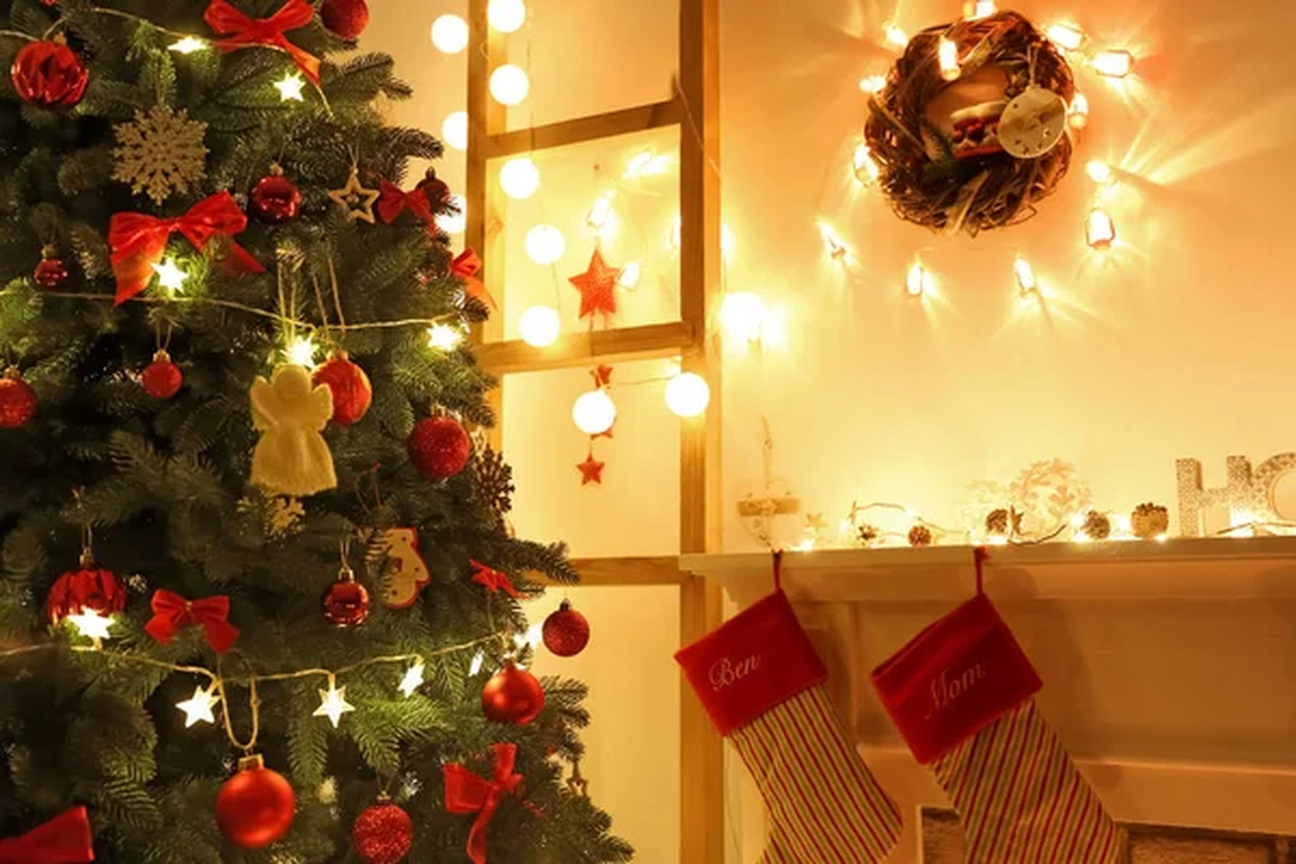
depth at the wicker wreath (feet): 7.5
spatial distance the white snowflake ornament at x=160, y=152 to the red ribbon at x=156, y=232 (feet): 0.3
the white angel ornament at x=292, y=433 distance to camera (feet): 5.5
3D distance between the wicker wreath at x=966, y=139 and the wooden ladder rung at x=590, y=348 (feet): 2.1
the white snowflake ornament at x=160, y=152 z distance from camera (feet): 5.7
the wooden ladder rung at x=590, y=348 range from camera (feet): 8.5
